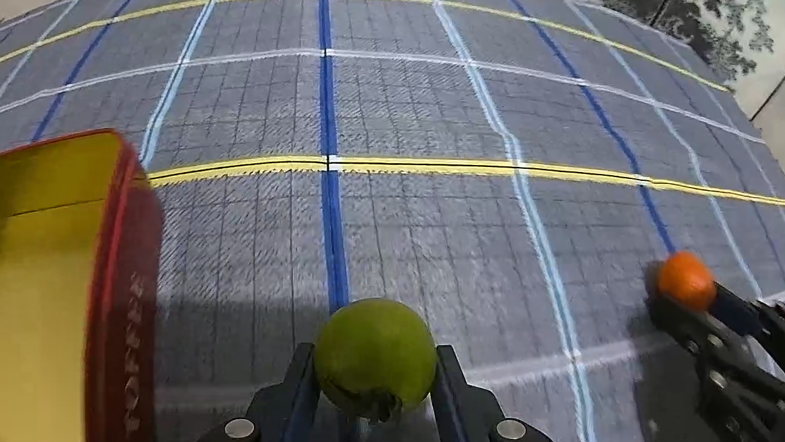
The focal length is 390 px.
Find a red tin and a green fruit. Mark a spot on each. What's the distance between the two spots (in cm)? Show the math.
Red tin: at (118, 306), depth ≈ 11.0 cm
Green fruit: at (375, 362), depth ≈ 9.5 cm
Gap across the image ≈ 8.7 cm
Depth gap = 11.0 − 9.5 = 1.5 cm
Straight-line distance = √(gap across the image² + depth gap²) = √(8.7² + 1.5²) = 8.8 cm
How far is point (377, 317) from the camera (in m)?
0.10
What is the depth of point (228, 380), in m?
0.14
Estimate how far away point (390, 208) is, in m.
0.18
